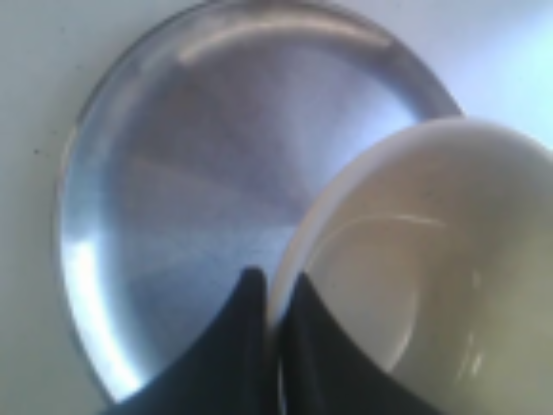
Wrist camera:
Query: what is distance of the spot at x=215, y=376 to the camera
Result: 0.068 m
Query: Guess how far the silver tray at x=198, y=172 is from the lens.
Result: 0.202 m
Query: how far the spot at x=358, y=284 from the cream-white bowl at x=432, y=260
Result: 0.033 m
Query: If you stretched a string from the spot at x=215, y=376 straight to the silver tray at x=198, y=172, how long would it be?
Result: 0.142 m
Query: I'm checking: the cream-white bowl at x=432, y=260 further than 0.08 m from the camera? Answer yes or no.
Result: Yes
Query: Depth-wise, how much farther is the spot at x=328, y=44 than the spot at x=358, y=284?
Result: 0.070 m
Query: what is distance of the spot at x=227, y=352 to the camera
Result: 0.076 m
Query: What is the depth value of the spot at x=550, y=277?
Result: 0.153 m
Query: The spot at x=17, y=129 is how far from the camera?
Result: 0.181 m
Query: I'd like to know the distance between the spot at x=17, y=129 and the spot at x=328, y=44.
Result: 0.157 m
